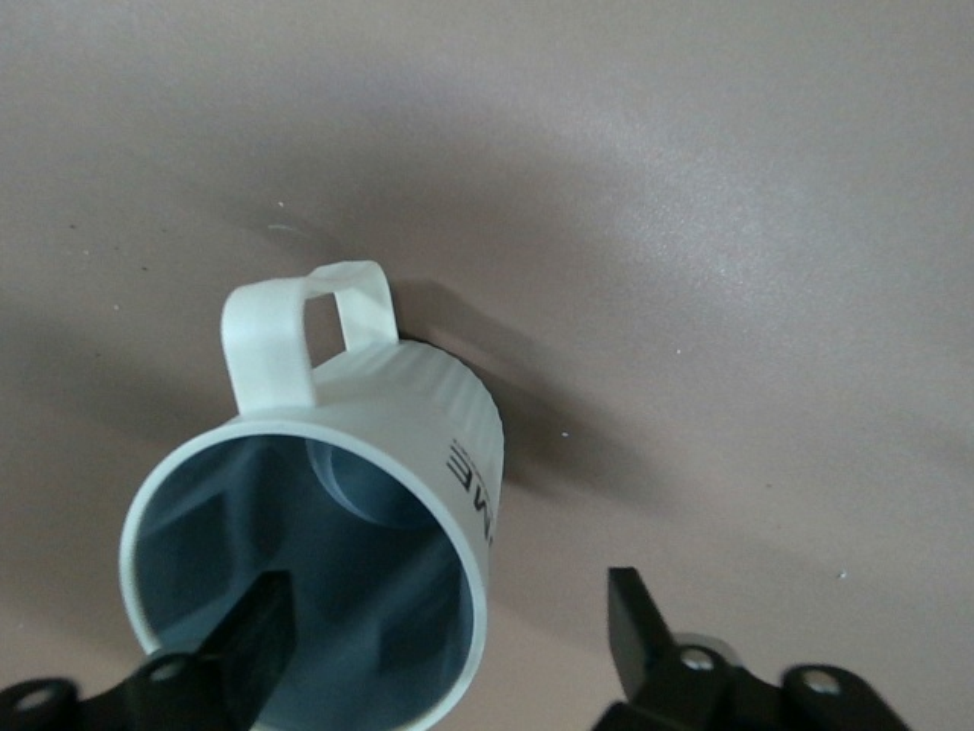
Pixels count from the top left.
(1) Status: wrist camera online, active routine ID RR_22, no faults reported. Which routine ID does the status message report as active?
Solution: The active routine ID is RR_22.
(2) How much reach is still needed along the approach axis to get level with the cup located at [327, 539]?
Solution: About 3.3 cm.
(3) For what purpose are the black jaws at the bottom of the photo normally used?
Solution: They are normally used for grasping and holding objects.
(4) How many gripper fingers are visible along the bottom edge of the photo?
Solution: There are two gripper fingers visible.
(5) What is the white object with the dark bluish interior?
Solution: A mug with a handle.
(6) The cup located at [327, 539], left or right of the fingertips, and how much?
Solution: Left 4.3 cm.
